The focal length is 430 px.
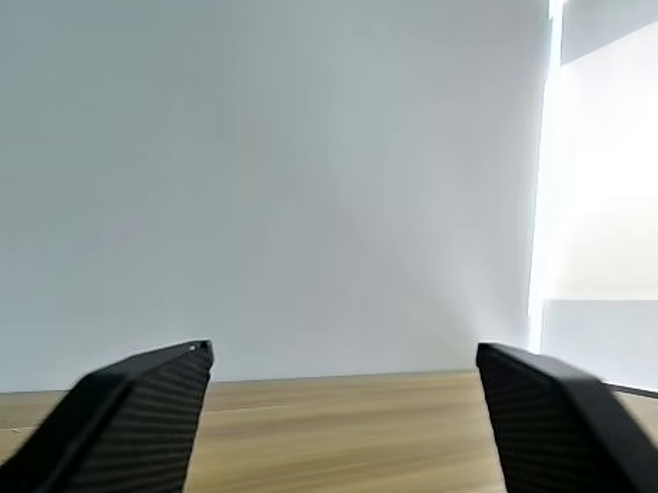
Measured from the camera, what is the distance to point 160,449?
71mm

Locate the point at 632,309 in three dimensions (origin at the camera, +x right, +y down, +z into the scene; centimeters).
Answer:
(55.7, 11.5, 77.7)

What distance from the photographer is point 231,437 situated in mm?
430

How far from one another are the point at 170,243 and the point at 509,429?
24.05 inches

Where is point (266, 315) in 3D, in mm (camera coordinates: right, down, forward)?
(-99, 110, 680)

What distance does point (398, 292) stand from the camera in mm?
776

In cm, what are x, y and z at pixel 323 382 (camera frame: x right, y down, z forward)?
(-0.8, 22.0, 67.7)

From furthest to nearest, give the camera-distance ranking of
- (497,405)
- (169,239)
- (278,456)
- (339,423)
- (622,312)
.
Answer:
(622,312), (169,239), (339,423), (278,456), (497,405)

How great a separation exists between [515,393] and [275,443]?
39.6 cm

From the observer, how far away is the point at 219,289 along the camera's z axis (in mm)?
654

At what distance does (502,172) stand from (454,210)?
0.140m

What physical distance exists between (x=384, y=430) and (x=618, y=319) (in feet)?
1.910

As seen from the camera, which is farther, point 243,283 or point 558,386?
point 243,283

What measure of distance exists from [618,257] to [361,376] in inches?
20.96

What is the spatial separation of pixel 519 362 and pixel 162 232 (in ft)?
2.013

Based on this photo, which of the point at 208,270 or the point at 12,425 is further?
the point at 208,270

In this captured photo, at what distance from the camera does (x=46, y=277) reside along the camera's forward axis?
22.39 inches

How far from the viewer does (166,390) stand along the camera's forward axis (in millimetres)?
74

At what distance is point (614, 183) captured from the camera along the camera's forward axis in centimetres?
82.9

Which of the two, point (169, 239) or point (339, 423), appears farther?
point (169, 239)

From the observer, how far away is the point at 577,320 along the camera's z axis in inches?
33.44

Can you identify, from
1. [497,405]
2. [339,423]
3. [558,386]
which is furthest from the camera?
[339,423]

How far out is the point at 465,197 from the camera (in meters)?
0.839
